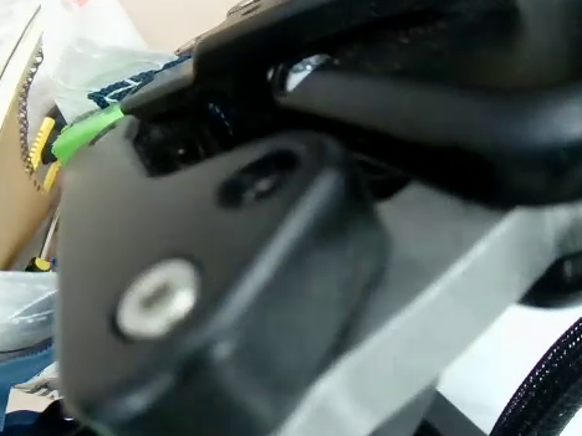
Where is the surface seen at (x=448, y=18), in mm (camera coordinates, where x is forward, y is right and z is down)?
(37, 15, -18)

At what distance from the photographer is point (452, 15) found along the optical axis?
0.121 feet

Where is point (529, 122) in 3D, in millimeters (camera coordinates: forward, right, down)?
(26, 15, -6)

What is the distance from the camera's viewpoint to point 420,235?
0.097 feet

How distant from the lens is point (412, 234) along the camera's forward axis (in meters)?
0.03

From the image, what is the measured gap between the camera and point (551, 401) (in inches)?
4.25

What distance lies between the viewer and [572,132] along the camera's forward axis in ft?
0.08

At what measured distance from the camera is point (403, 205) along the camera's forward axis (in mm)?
32

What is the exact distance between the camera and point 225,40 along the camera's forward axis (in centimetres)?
5.4

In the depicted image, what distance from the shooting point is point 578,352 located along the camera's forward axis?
4.07 inches

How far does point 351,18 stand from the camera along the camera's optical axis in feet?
0.14
